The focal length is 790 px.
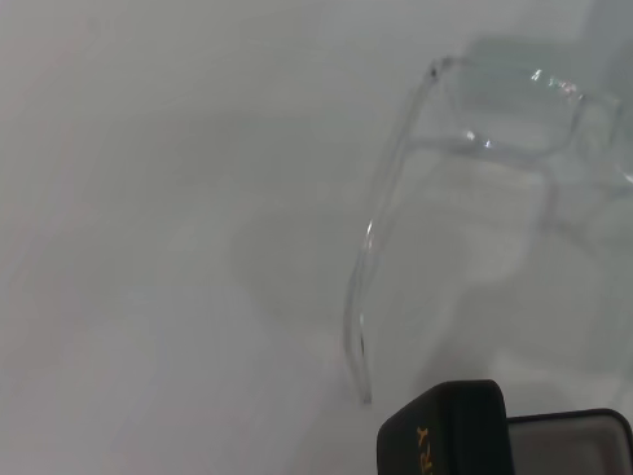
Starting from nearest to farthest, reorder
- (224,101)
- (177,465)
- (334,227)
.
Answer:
1. (177,465)
2. (334,227)
3. (224,101)

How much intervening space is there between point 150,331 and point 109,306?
0.03 m

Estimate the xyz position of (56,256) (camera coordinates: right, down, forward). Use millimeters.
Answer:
(-131, 10, 397)

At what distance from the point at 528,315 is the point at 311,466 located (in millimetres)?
109

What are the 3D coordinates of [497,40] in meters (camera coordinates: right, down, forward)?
(0.092, -0.100, 0.409)

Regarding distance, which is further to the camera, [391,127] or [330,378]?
[391,127]

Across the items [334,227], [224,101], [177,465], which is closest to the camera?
[177,465]

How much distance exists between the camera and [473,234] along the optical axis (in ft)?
1.16

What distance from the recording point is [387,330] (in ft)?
1.11

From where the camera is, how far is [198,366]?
348 millimetres

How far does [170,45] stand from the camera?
1.511 feet

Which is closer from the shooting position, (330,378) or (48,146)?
(330,378)

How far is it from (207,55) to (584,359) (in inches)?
10.39

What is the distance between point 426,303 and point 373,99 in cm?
12.1

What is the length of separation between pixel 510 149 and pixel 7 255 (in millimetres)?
256

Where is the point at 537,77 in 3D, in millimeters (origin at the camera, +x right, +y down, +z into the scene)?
(108, -78, 391)

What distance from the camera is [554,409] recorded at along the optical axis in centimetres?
30.6

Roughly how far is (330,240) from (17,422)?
0.536ft

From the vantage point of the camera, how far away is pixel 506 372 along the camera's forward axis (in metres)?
0.32

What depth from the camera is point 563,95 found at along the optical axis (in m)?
0.38

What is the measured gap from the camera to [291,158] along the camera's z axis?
0.40m

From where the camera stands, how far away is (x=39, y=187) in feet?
1.39
